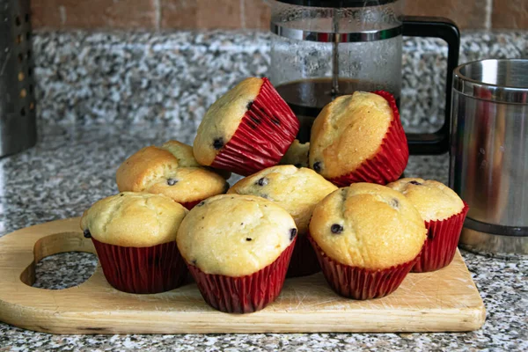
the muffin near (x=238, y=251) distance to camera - 0.686 m
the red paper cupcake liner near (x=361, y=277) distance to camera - 0.708 m
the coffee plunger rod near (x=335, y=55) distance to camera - 0.875 m
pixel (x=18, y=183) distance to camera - 0.968 m
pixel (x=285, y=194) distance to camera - 0.742 m
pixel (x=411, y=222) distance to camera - 0.714 m
